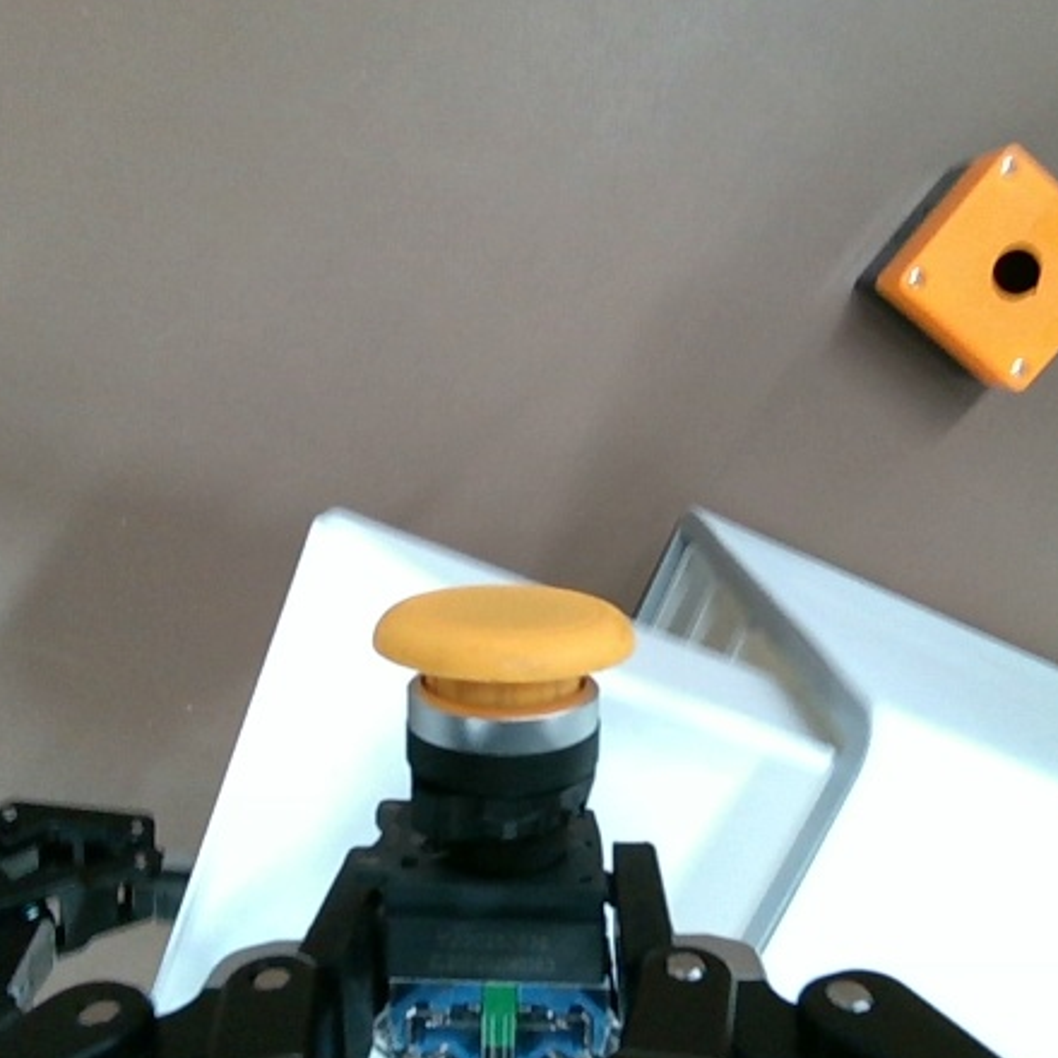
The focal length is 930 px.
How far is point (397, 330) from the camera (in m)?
0.470
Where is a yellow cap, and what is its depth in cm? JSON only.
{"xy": [494, 648], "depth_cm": 13.6}
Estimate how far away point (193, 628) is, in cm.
51.2
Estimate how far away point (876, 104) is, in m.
0.442
